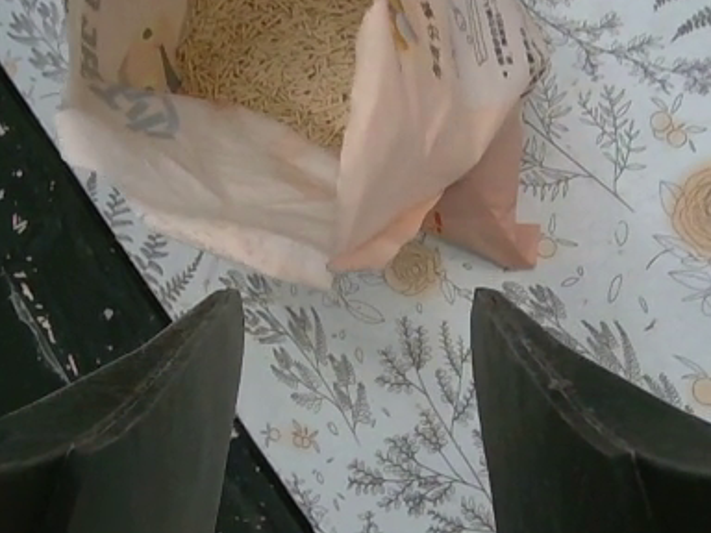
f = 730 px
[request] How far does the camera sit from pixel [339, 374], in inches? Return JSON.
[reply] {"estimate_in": 14.0}
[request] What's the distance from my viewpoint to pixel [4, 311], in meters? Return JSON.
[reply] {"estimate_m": 0.425}
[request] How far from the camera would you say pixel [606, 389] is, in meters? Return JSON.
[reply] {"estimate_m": 0.093}
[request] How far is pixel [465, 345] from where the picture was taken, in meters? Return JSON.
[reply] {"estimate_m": 0.338}
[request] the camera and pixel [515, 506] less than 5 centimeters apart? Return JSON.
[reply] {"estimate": false}
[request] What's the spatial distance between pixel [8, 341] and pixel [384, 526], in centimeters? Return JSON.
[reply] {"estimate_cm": 23.9}
